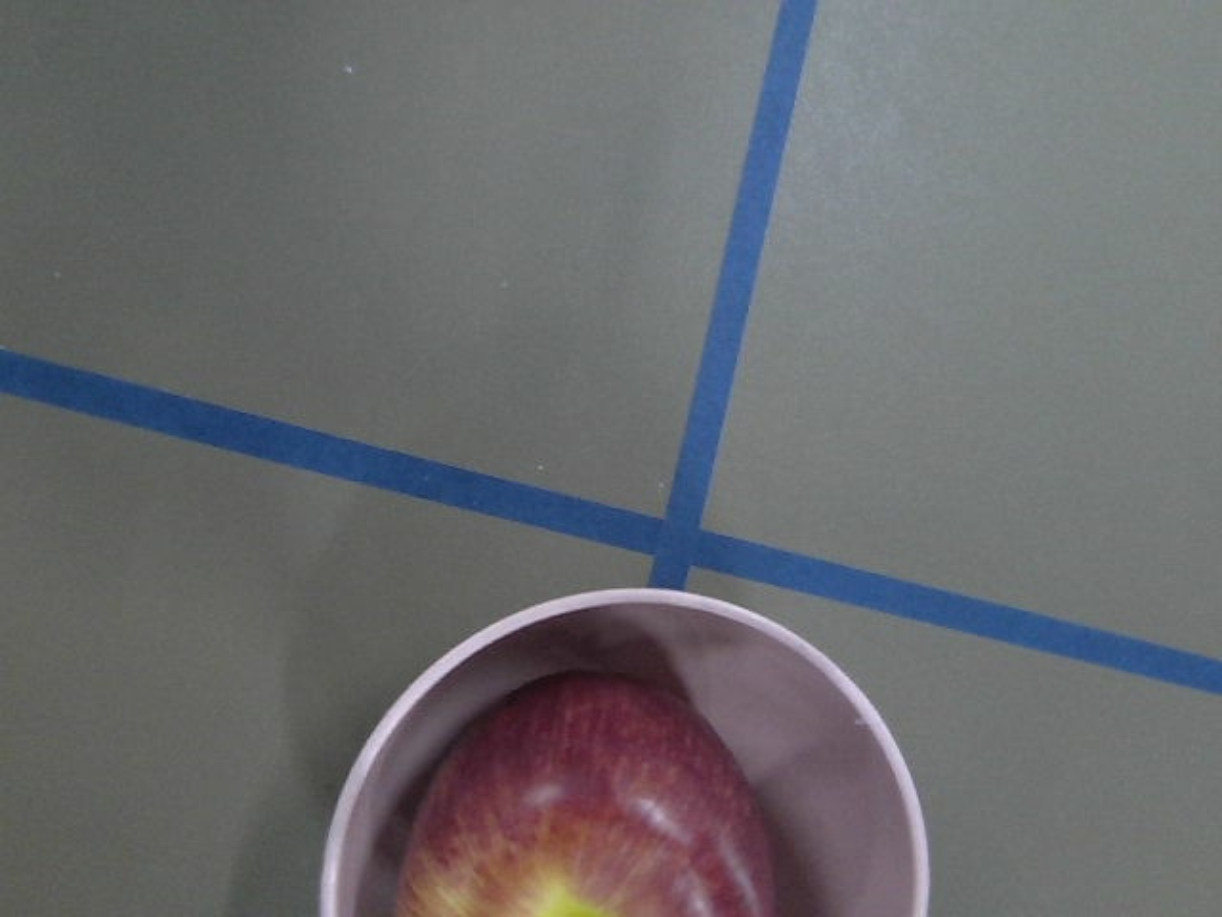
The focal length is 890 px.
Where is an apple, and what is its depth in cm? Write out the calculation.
Pixel: (592, 797)
Opposite edges: (424, 794), (751, 794)
Size in pixels = 751 - 424 = 327 px
True size ≈ 6.7 cm
Depth = focal length × true size / size in pixels = 890 × 6.7 / 327 = 18.2 cm
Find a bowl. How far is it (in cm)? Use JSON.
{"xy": [821, 759], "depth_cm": 20.6}
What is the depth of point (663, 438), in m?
0.238
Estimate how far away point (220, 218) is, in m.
0.221
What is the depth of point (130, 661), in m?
0.216
